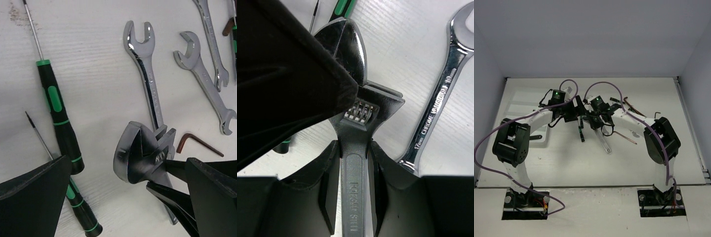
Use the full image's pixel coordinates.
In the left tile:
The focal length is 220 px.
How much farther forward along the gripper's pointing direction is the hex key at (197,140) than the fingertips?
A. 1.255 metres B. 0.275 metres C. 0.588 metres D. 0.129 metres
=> D. 0.129 metres
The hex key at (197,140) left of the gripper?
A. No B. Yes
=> A. No
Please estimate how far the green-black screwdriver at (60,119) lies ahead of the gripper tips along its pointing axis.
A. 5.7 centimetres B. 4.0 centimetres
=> B. 4.0 centimetres
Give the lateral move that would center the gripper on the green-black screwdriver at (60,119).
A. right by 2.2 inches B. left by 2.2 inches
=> B. left by 2.2 inches
